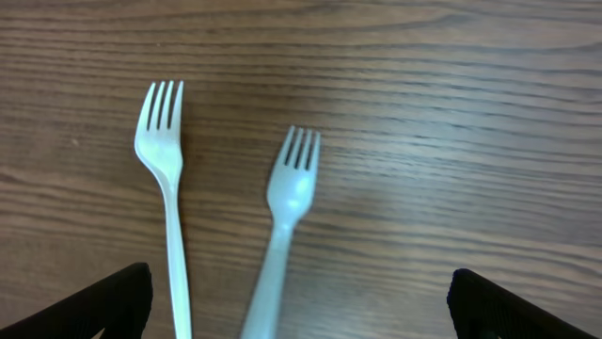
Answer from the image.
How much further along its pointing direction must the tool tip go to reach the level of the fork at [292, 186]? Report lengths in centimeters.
8.3 cm.
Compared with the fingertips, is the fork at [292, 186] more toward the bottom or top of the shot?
Top.
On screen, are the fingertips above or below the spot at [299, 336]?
Above.
